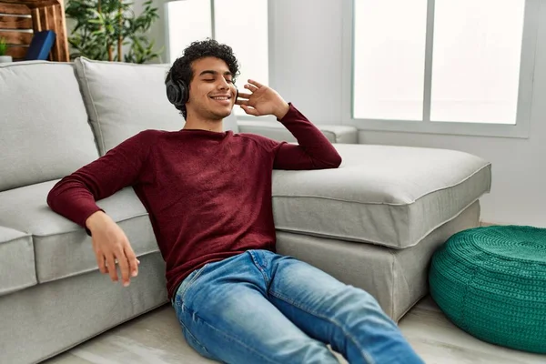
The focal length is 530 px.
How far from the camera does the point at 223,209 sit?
152 centimetres

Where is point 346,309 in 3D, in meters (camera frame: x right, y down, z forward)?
(0.16, 0.28, 1.18)

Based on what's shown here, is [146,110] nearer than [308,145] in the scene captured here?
No

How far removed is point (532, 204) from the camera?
103 inches

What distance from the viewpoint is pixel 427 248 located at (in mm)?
1810

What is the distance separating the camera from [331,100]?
128 inches

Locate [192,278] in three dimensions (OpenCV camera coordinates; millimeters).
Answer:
(-212, 253, 1397)

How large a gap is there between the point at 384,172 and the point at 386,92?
1.48 metres

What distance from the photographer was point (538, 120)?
2549mm

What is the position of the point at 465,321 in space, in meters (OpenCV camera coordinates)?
(0.59, 0.43, 1.62)

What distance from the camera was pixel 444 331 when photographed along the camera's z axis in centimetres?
168

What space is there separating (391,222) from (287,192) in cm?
36

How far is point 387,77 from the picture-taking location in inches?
121

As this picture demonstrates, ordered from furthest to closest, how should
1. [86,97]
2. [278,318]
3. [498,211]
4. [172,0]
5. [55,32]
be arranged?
[172,0] → [55,32] → [498,211] → [86,97] → [278,318]

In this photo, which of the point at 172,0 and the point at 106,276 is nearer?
the point at 106,276

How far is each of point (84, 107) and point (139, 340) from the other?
0.99 meters

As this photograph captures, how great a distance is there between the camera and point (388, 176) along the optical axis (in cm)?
165

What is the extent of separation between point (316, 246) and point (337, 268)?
10 centimetres

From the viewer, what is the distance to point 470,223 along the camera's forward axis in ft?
7.27

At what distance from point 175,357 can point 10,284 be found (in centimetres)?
49

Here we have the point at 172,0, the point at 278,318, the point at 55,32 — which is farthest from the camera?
the point at 172,0

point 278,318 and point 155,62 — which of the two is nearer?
point 278,318

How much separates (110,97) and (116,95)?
27 mm
